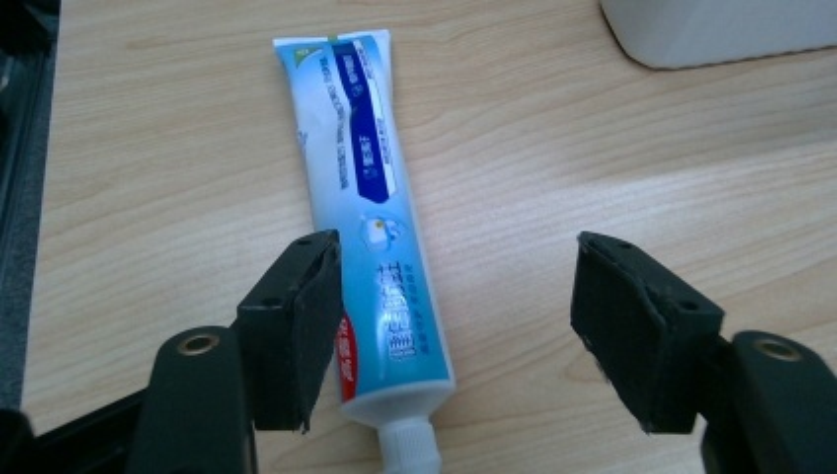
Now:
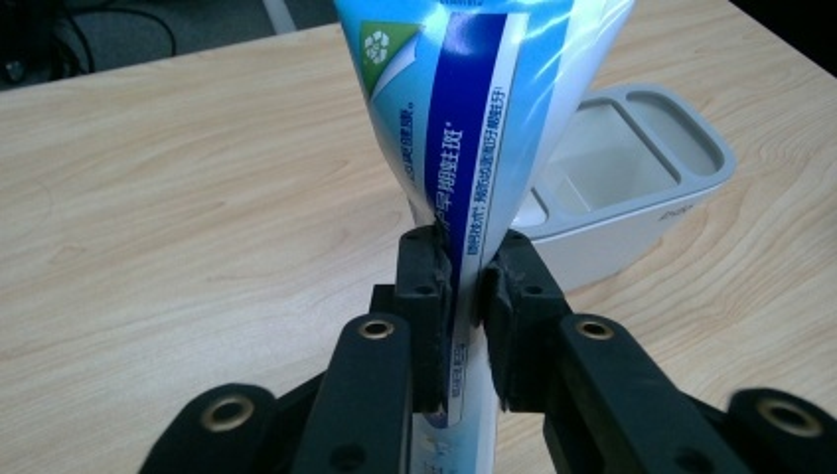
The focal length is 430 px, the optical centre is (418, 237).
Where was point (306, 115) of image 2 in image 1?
out of view
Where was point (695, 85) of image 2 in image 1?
out of view
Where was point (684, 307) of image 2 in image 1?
out of view
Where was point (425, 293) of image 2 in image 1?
on the gripper
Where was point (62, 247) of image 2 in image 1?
out of view
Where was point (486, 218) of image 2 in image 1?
moved
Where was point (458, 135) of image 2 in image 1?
moved
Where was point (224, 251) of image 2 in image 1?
out of view
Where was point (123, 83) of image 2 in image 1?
out of view
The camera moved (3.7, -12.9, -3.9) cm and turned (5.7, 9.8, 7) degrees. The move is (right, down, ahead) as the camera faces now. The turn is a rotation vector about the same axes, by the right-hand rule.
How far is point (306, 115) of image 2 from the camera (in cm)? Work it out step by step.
Match in image 1: out of view, so can't triangulate
Depth ~ 36.6 cm
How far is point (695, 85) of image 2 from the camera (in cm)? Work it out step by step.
Match in image 1: out of view, so can't triangulate
Depth ~ 43.1 cm
